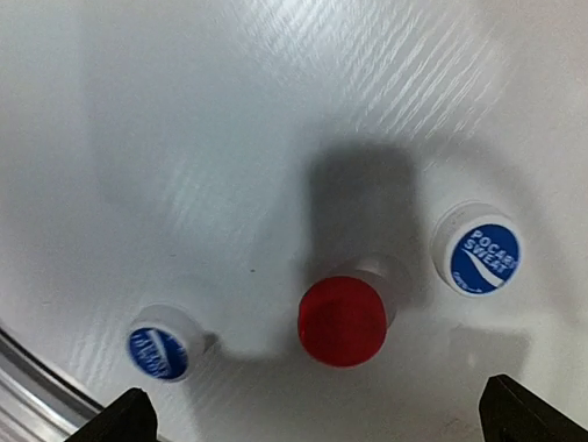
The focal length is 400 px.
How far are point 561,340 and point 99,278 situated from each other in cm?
21.4

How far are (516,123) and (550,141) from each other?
0.055 feet

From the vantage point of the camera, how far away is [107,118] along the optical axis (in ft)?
0.46

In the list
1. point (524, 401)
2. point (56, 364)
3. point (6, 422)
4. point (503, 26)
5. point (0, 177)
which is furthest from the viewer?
point (6, 422)

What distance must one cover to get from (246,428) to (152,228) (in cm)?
11.0

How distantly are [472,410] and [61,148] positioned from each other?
0.729 ft

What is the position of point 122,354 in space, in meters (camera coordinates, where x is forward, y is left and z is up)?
(0.174, 0.082, -0.065)

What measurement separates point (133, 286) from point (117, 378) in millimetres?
59

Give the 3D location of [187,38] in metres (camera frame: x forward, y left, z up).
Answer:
(0.128, 0.038, 0.064)

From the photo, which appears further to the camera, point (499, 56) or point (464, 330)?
point (464, 330)

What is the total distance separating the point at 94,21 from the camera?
0.420 ft

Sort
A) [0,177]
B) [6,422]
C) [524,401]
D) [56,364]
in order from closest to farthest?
1. [524,401]
2. [0,177]
3. [56,364]
4. [6,422]

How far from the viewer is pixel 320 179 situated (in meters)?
0.14

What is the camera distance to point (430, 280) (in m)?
0.15

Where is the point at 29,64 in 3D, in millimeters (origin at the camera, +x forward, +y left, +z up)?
(135, 112, 65)

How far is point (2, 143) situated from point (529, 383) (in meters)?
0.27

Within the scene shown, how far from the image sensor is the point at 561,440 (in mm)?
57

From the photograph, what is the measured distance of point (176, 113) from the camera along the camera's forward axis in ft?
0.45

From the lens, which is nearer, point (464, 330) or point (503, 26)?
point (503, 26)

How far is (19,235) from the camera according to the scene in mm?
160

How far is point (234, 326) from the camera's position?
0.16 meters

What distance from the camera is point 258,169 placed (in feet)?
0.46

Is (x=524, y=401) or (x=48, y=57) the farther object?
(x=48, y=57)
